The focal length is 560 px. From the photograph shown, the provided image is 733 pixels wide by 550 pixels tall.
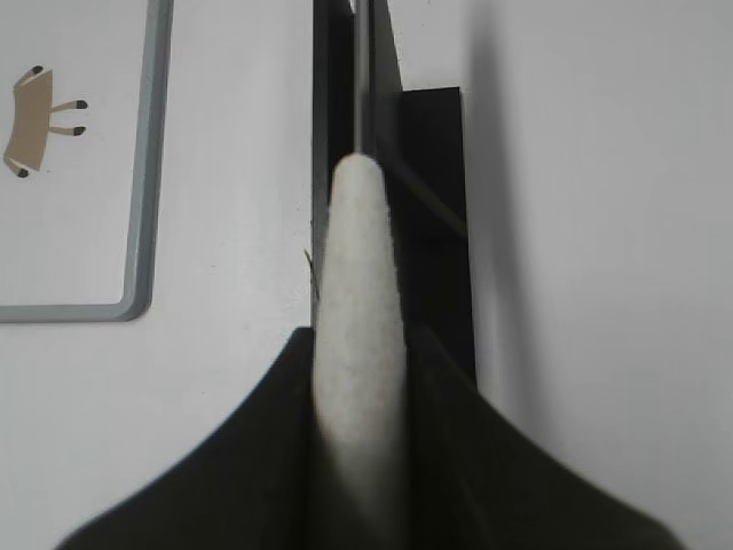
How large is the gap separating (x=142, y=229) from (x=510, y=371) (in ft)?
0.662

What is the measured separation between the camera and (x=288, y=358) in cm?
10.2

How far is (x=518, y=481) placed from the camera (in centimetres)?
6.7

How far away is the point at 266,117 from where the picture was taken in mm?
308

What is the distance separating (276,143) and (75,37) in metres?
0.138

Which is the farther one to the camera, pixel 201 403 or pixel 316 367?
pixel 201 403

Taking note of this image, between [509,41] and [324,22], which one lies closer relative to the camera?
[324,22]

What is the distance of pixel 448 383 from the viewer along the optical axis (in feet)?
0.304

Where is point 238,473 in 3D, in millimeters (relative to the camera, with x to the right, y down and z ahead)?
(-16, 27, 69)

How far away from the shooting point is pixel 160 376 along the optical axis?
289 mm

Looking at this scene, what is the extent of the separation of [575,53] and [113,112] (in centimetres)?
25.0

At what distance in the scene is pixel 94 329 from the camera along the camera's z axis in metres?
0.298

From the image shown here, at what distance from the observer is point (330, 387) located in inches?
3.62

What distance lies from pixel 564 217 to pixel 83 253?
250 millimetres

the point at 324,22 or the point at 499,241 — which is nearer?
the point at 324,22

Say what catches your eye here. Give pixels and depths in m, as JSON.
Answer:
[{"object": "black knife stand", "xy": [430, 172], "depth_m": 0.286}, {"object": "knife handle", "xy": [361, 311], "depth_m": 0.097}]

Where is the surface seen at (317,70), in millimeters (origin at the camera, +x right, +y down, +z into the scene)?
(-16, -56, 174)

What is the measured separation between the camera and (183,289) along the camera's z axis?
11.65 inches
